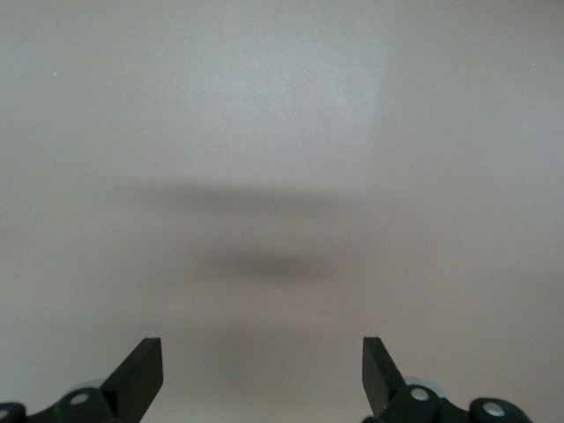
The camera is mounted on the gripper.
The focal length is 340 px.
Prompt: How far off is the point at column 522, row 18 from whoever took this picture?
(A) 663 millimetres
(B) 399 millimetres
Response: (B) 399 millimetres

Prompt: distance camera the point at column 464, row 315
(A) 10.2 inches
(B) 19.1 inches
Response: (B) 19.1 inches

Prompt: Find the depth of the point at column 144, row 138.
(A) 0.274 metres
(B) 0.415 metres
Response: (B) 0.415 metres

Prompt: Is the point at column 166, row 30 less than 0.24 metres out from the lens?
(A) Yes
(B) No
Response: (B) No

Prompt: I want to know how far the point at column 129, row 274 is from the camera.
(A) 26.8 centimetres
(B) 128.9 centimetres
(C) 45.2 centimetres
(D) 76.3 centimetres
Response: (C) 45.2 centimetres

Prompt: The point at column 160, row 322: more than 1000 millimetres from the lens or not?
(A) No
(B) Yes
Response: (A) No

